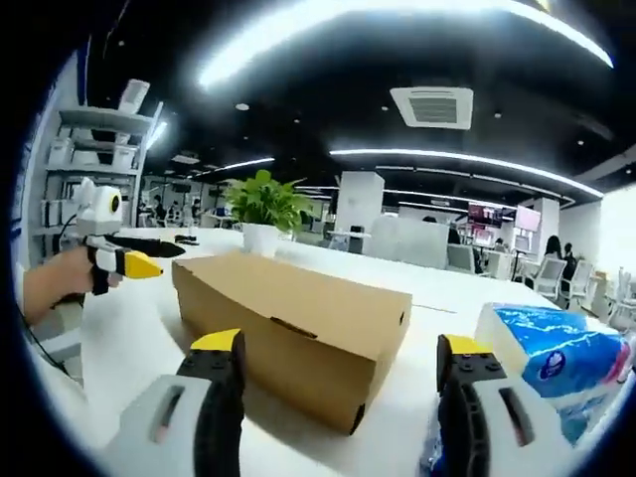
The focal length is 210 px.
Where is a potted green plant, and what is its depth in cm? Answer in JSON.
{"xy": [268, 208], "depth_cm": 72.3}
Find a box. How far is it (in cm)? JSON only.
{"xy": [323, 335], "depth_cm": 12.5}
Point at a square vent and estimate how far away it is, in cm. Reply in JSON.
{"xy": [427, 106], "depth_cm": 198.6}
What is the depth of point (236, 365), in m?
0.08
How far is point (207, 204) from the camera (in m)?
5.23
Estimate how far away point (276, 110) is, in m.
2.80
